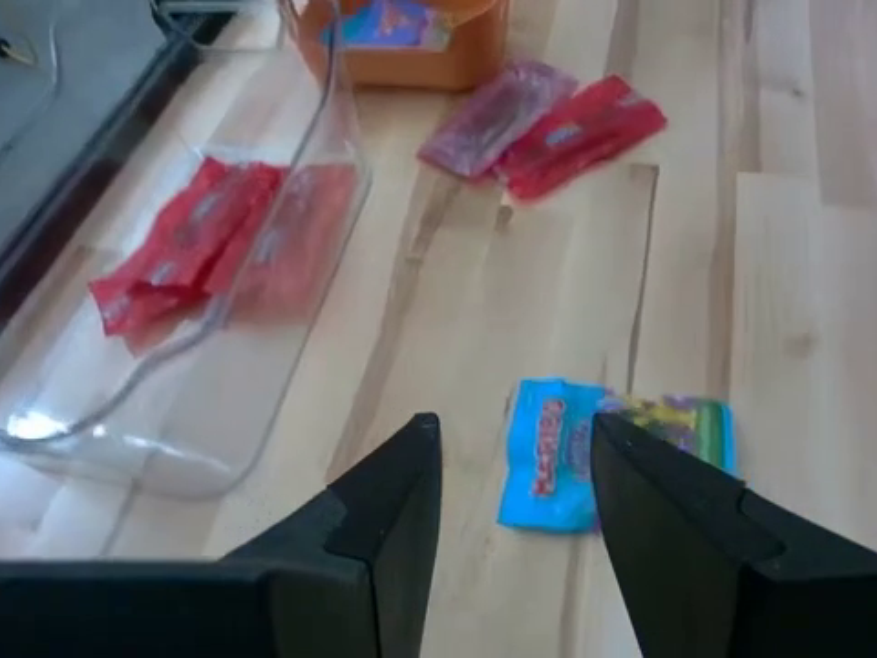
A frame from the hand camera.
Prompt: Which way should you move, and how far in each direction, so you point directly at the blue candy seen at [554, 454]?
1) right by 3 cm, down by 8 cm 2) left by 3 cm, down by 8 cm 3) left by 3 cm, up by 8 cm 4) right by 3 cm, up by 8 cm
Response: 1

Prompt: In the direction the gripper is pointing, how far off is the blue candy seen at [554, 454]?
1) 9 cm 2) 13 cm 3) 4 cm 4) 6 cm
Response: 2

